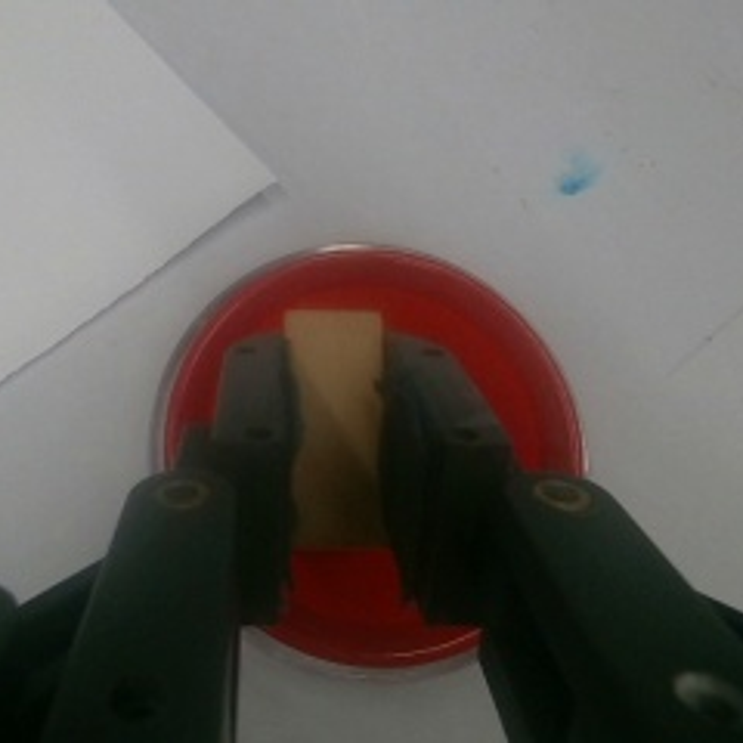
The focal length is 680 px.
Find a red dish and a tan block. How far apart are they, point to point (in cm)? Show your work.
Red dish: pixel (521, 385), depth ~ 12.5 cm
Tan block: pixel (335, 425), depth ~ 9.6 cm
Gap in the image plane ~ 3.7 cm
Depth gap = 12.5 - 9.6 = 2.9 cm
Total distance = sqrt(gap in the image plane**2 + depth gap**2) = sqrt(3.7**2 + 2.9**2) = 4.7 cm
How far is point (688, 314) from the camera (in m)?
0.148
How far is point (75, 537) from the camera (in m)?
0.125
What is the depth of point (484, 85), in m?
0.162
